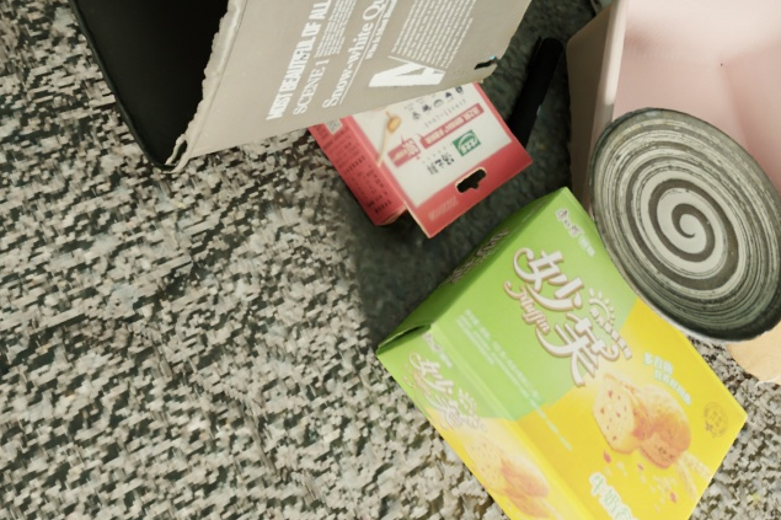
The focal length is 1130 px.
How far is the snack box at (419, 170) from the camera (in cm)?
74.9
